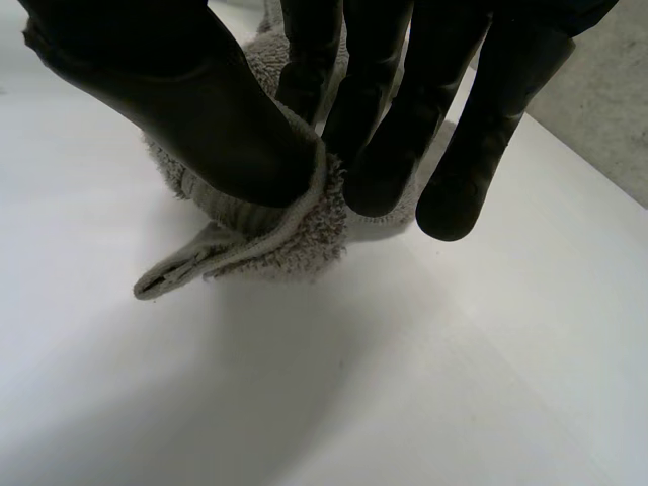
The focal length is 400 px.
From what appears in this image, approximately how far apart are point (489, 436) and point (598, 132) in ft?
2.029

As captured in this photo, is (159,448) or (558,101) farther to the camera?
(558,101)

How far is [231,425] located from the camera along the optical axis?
15.7 centimetres

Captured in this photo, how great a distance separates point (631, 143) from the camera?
0.596 m

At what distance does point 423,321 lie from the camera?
0.225 meters

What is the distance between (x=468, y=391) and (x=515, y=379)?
0.127 ft

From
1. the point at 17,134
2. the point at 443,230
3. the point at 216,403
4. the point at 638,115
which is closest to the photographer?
the point at 443,230

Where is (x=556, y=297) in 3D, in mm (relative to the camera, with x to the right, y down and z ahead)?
(176, 43, 296)

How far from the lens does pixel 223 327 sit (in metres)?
0.181

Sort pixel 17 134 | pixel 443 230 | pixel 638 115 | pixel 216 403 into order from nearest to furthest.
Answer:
pixel 443 230 → pixel 216 403 → pixel 17 134 → pixel 638 115

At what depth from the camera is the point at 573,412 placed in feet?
0.733

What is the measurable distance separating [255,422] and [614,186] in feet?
2.201

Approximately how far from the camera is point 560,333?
0.267 m

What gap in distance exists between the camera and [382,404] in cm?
18.1

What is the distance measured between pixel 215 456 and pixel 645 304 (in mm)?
387

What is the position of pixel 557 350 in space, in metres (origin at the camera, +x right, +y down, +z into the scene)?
(0.152, 0.071, 0.253)

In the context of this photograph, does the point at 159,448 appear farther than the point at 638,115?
No

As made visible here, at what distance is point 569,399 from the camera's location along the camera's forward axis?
230 mm

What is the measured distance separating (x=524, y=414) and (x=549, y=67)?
0.596 feet

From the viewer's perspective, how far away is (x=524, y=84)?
10.1 centimetres

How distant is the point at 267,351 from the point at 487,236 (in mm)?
216

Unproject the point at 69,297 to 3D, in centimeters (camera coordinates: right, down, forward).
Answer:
(-10.9, 2.5, 17.1)
